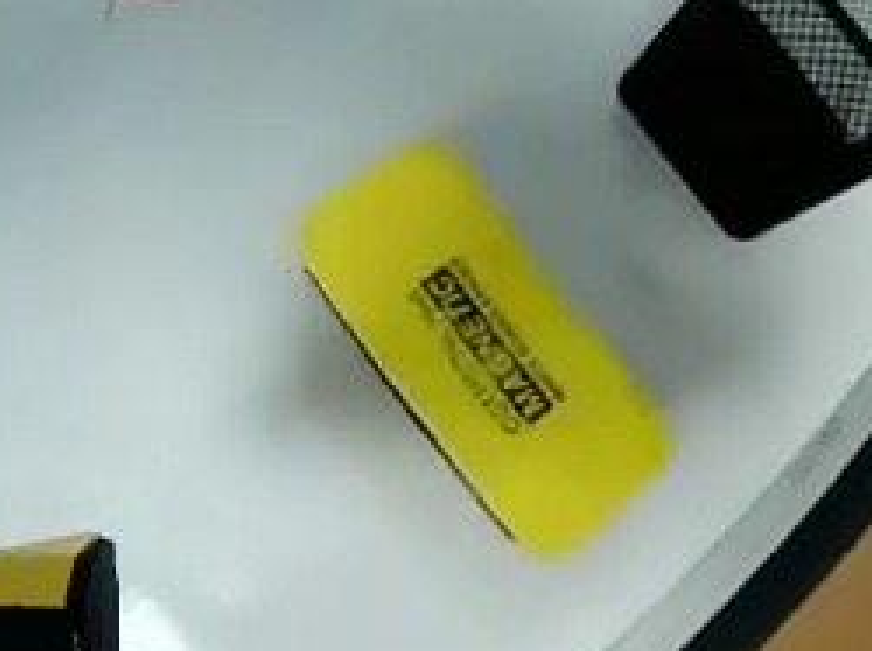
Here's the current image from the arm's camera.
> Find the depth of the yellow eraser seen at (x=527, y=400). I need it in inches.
It's about 7.2 inches away.
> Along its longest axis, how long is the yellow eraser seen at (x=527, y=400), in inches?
4.3 inches or so.
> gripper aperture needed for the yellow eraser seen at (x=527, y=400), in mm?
Looks like 49 millimeters.
